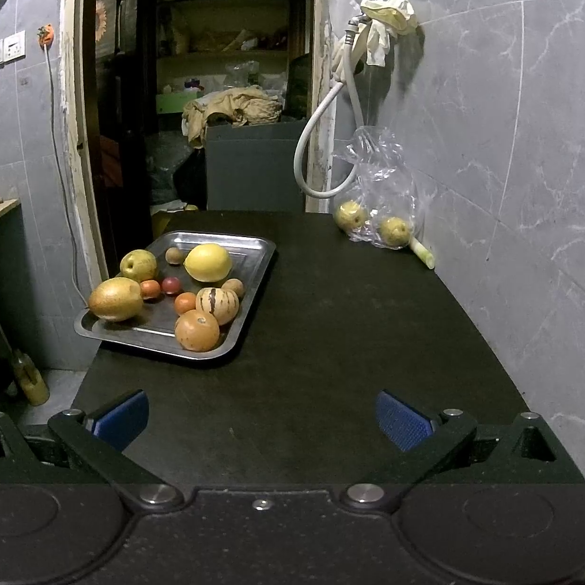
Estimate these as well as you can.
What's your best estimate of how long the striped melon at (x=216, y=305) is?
0.051 m
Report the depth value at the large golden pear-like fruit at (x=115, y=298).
0.389 m
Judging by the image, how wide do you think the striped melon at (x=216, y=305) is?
0.034 m
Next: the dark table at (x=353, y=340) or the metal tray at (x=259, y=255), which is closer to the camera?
the dark table
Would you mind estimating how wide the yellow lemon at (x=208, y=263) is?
0.062 m
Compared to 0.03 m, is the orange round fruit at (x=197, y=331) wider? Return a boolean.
true
